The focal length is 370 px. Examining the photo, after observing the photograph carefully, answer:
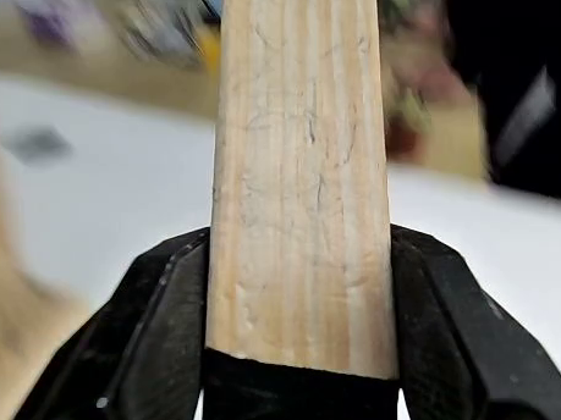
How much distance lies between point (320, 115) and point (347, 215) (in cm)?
2.6

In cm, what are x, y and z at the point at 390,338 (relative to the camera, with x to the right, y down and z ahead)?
(2.2, 2.6, 7.2)

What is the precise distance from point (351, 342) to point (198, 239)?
38 mm

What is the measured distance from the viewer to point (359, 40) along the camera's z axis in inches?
3.69

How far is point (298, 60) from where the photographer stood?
93 millimetres

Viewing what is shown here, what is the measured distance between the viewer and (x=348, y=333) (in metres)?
0.07

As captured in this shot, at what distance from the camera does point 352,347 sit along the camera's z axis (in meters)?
0.07

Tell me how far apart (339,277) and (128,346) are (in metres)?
0.04

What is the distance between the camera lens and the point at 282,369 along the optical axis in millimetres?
73

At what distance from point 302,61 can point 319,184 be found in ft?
0.11

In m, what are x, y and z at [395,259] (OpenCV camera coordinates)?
(0.024, 0.010, 0.076)

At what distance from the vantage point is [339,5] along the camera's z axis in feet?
0.32

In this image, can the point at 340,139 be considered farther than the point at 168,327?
Yes

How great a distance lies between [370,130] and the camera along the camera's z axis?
8.8 cm

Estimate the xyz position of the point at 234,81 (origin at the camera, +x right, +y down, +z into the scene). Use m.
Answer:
(-0.011, -0.032, 0.093)

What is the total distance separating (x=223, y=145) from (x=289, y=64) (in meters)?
0.03

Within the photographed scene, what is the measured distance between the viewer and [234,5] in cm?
9.9

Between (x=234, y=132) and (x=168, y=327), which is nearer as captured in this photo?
(x=168, y=327)

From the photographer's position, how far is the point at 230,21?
9.8 centimetres

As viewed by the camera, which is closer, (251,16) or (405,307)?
(405,307)

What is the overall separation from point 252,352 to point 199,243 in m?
0.03
